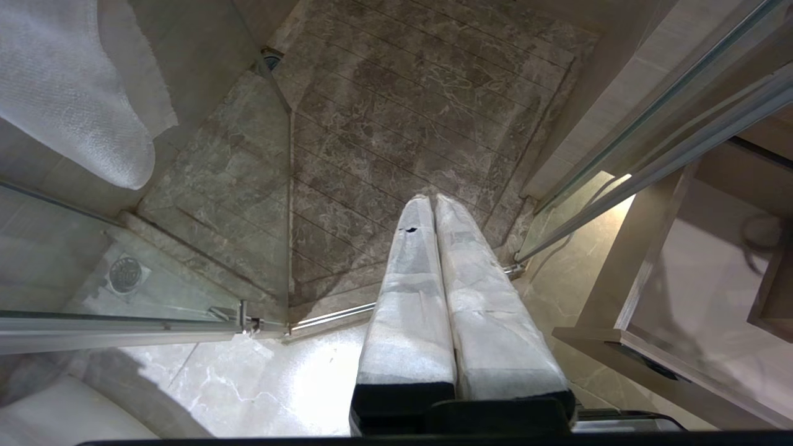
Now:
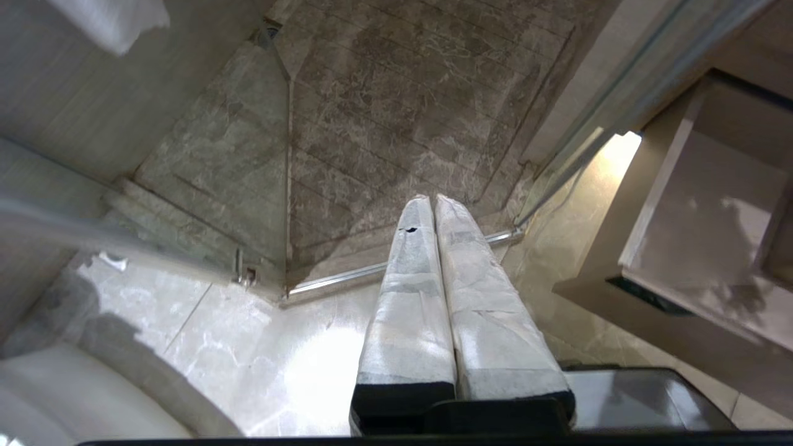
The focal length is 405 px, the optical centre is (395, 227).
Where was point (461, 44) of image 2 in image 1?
[462, 75]
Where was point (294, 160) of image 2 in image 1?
[296, 194]
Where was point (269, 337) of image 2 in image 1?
[272, 372]
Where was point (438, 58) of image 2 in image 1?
[439, 89]
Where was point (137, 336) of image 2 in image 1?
[141, 370]
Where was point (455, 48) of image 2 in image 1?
[455, 78]
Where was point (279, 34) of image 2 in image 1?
[280, 64]
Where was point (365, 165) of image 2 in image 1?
[366, 199]
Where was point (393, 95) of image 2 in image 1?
[394, 127]
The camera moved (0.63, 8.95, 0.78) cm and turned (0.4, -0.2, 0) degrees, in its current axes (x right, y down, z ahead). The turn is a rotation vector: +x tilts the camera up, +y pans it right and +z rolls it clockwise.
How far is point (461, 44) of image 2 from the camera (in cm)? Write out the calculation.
Match in image 1: (462, 75)
Lens distortion: small
Without the rotation = (462, 75) rotated by (-0.4, 0.2, 0) degrees = (463, 78)
Disparity in y = 78 - 44 = 34 px
Pixels from centre = 78 - 227 = -149 px
Depth = (focal length * move down - pixels from centre * move ahead) / disparity = (405 * 8.95 - (-149) * 0.78) / 34 = (3624.75 - (-116.22)) / 34 = 3740.97 / 34 = 110.0 cm
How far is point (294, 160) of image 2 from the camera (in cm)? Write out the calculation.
Match in image 1: (296, 194)
Lens distortion: small
Without the rotation = (296, 194) rotated by (-0.4, 0.2, 0) degrees = (298, 197)
Disparity in y = 197 - 160 = 37 px
Pixels from centre = 197 - 227 = -30 px
Depth = (focal length * move down - pixels from centre * move ahead) / disparity = (405 * 8.95 - (-30) * 0.78) / 37 = (3624.75 - (-23.4)) / 37 = 3648.15 / 37 = 98.6 cm
